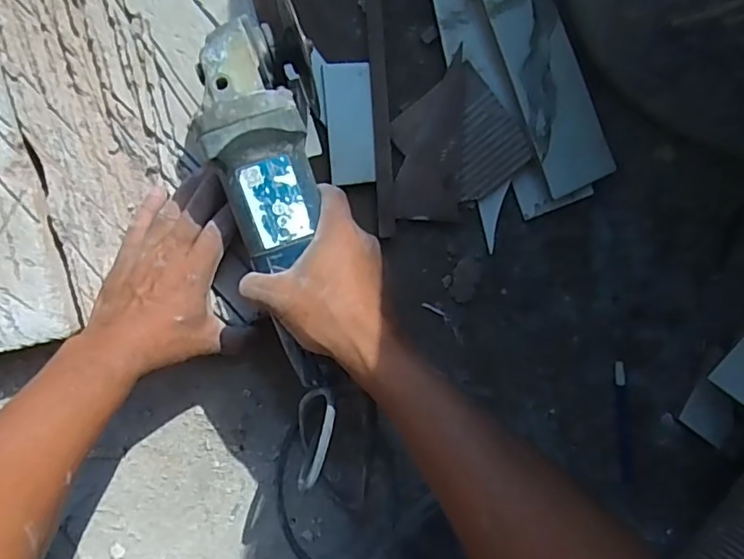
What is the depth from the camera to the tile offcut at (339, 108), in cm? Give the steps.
Edge pixels: (340, 63), (350, 185)
Physical size parallel to the image plane ≈ 11.3 cm
Apparent size = √((350 - 340)² + (185 - 63)²) = 122 px
Focal length ≈ 560 px
Distance = focal length · physical size / apparent size = 560 · 11.3 / 122 = 51.9 cm
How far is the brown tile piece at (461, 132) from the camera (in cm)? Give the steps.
Edge pixels: (394, 213), (517, 121)
Physical size parallel to the image plane ≈ 14.4 cm
Apparent size = √((517 - 394)² + (213 - 121)²) = 154 px
Distance = focal length · physical size / apparent size = 560 · 14.4 / 154 = 52.4 cm
